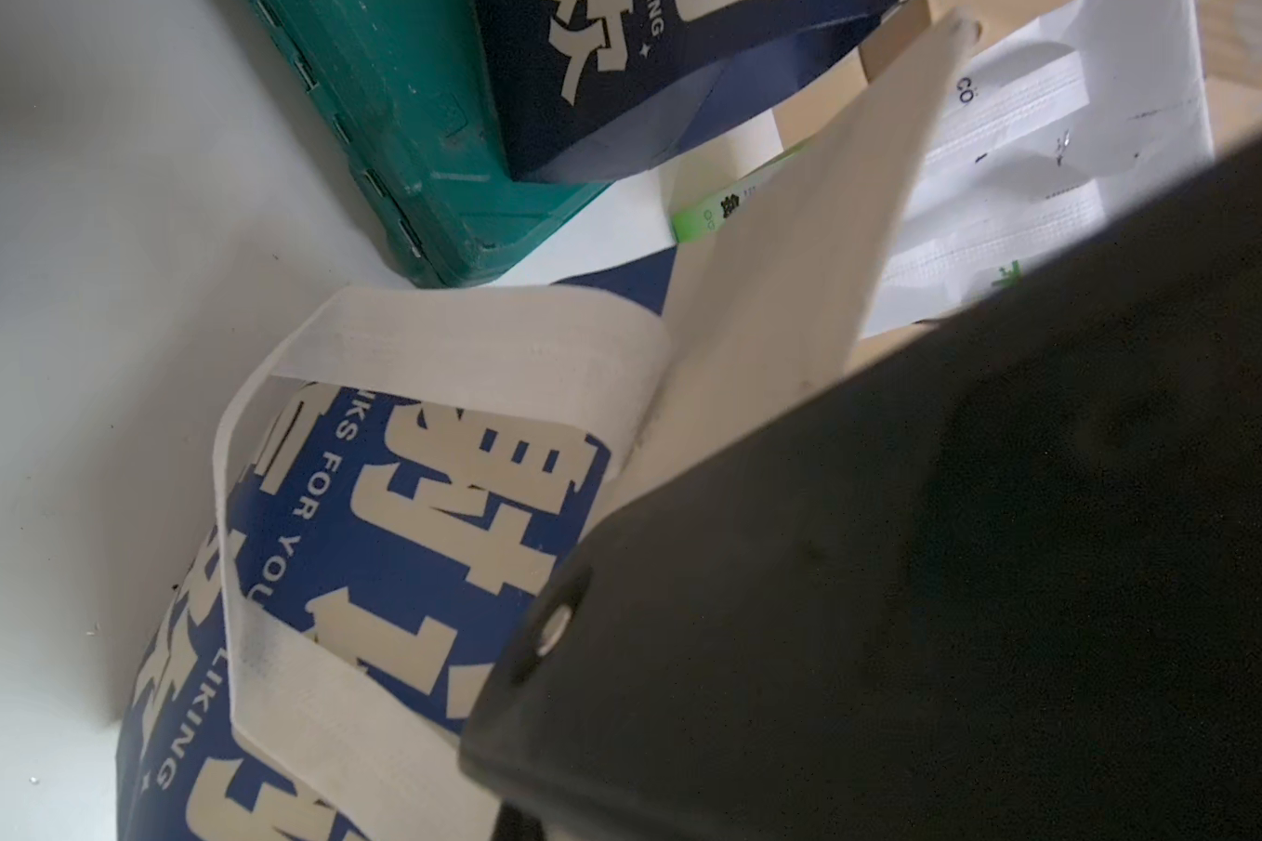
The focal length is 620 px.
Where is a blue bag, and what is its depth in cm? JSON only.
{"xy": [644, 48], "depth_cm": 22.4}
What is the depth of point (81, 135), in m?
0.244
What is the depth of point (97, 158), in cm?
24.7
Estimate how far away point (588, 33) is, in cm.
23.9
